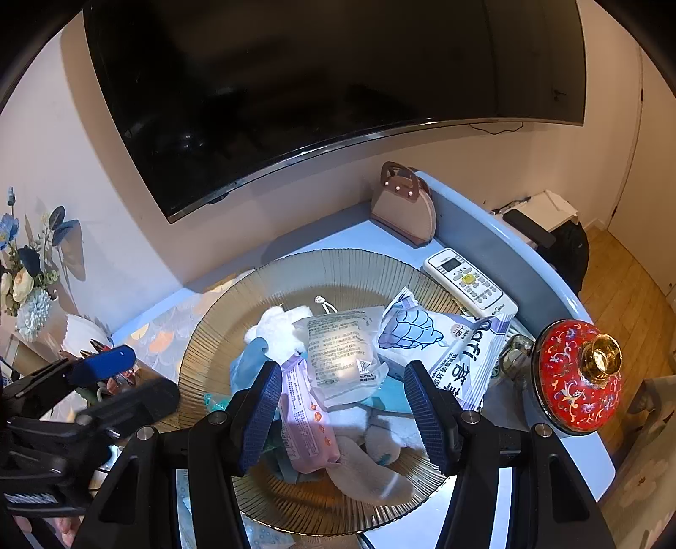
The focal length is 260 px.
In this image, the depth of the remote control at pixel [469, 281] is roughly 28.9cm.
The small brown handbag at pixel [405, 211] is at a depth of 34.3cm.
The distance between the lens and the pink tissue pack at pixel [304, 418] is 16.7cm.
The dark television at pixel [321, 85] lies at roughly 19.8cm from the camera.
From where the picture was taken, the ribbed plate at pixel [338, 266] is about 29.9cm away.
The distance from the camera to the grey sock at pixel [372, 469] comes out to 15.3cm.
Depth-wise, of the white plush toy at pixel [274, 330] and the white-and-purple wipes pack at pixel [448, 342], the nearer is the white-and-purple wipes pack.
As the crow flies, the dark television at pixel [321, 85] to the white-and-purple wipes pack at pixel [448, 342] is 27.0cm.
